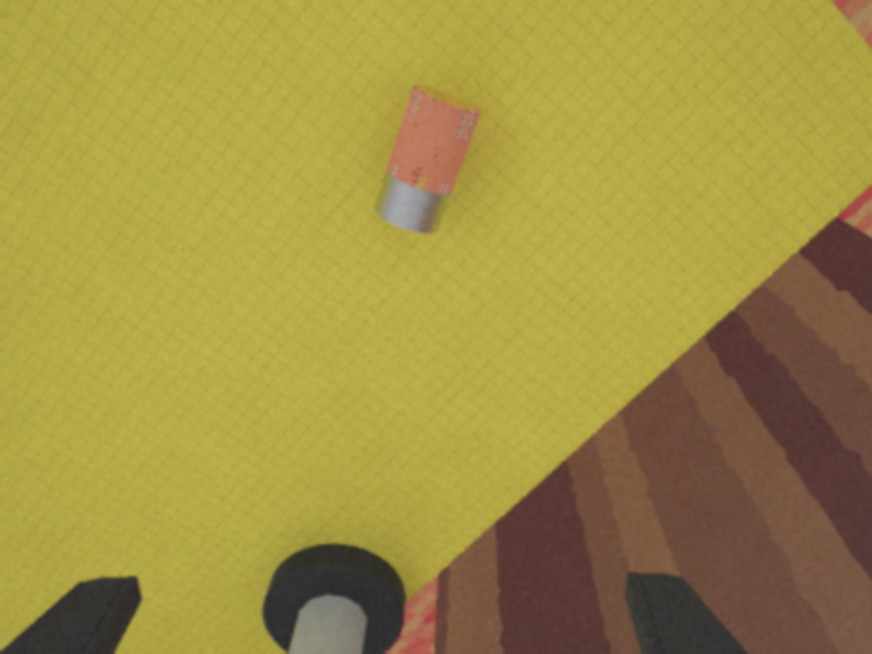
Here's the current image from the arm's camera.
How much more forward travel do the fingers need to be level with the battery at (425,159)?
23.5 cm

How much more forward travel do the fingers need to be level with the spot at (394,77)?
26.7 cm

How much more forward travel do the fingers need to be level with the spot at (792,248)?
26.6 cm

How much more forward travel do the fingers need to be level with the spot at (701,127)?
26.6 cm

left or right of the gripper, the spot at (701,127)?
Right

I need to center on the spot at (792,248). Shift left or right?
Right

